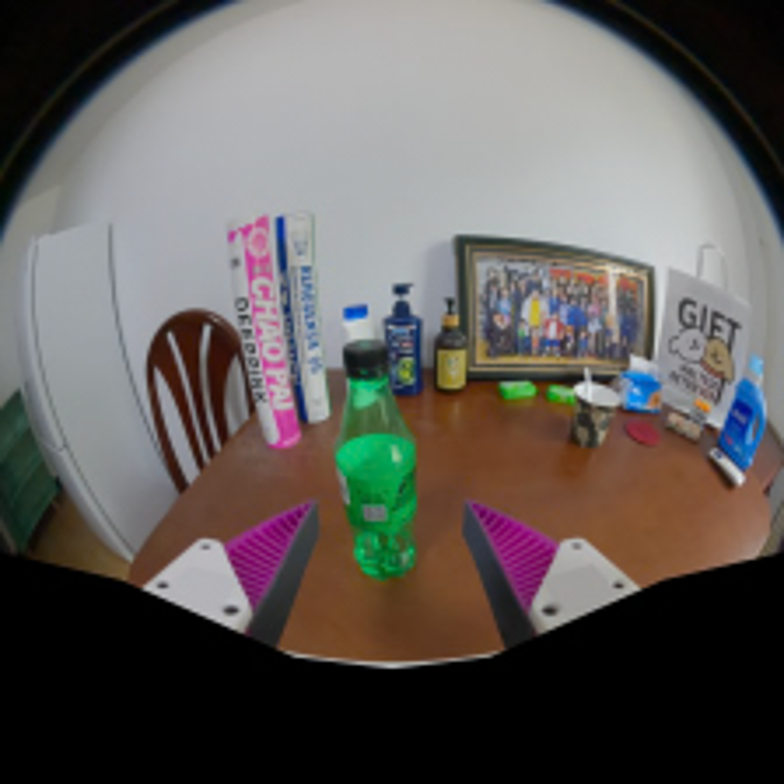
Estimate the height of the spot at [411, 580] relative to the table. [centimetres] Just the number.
0.0

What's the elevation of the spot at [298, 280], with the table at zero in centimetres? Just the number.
27.6

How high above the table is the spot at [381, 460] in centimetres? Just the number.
17.0

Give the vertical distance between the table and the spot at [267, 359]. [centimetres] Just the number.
16.5

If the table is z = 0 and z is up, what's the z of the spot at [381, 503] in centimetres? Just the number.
13.3

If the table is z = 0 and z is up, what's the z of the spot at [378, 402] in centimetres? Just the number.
20.9

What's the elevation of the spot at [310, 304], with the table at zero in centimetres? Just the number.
23.0

